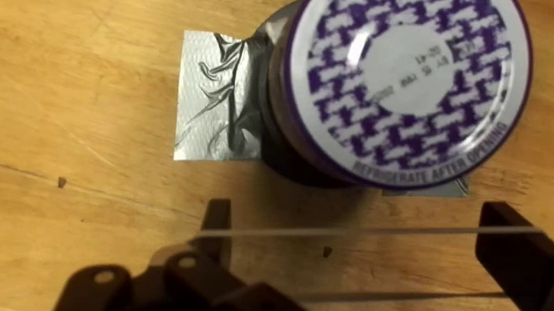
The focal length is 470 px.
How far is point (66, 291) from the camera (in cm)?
10.1
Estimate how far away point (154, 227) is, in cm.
25.4
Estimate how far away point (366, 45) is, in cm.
11.7
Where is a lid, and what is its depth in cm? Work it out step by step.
Pixel: (406, 78)
Edges: (298, 120), (519, 7)
Span in pixels = sqrt((519 - 298)^2 + (120 - 7)^2) = 248 px
True span: about 6.2 cm
Depth = focal length * true span / span in pixels = 470 * 6.2 / 248 = 11.8 cm
